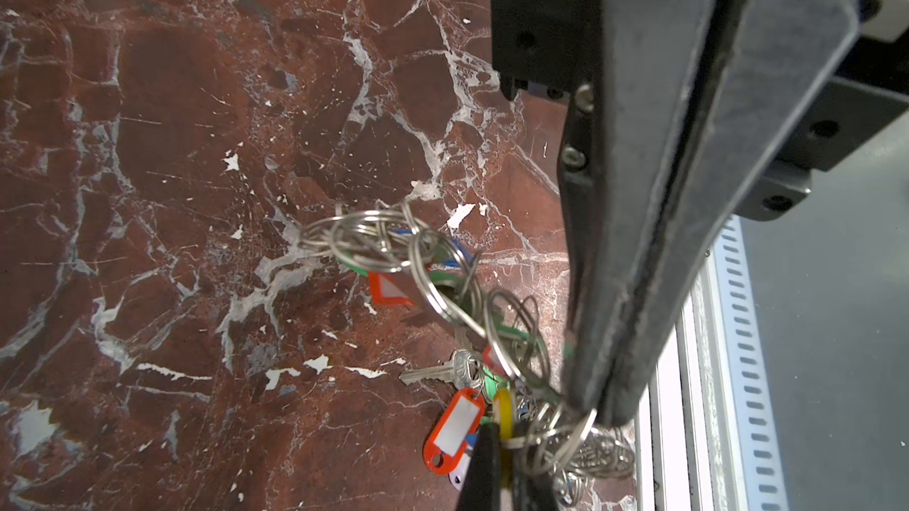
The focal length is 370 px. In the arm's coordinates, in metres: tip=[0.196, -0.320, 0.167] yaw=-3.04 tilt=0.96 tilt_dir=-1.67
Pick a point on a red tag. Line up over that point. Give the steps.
Red tag: at (442, 449)
Where the gripper would land: (435, 439)
Gap right in the image ≈ 0.005 m
Gap up in the image ≈ -0.004 m
Image right, in the arm's axes = (cos(yaw), sin(yaw)) = (cos(-3.04), sin(-3.04)) = (-0.995, -0.101)
Image up, in the arm's axes = (-sin(yaw), cos(yaw)) = (0.101, -0.995)
Move = gap right × image right + gap up × image up = 0.005 × (-0.995, -0.101) + (-0.004) × (0.101, -0.995) = (-0.005, 0.003) m
New position = tip + move = (0.196, -0.320) + (-0.005, 0.003) = (0.191, -0.317) m
Distance to move = √((-0.005)² + 0.003²) = 0.006 m
Lined up before the move (within 0.02 m)? 0.006 < 0.02, so yes
